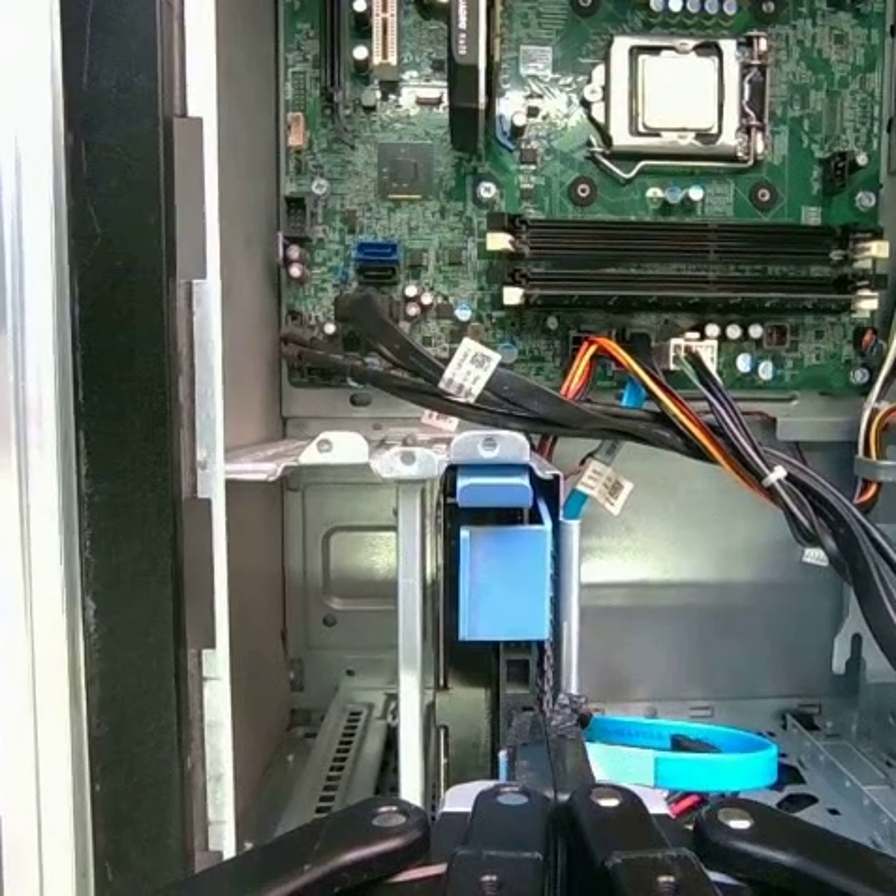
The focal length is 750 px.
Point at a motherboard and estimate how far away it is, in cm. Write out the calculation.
Pixel: (543, 171)
Endpoints: (284, 194), (878, 194)
Span in pixels = 878 − 284 = 594 px
True span ≈ 24.1 cm
Depth = focal length × true span ÷ span in pixels = 750 × 24.1 ÷ 594 = 30.4 cm
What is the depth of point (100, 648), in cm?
14.6
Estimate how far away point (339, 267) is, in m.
0.294
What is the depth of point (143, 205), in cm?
14.1
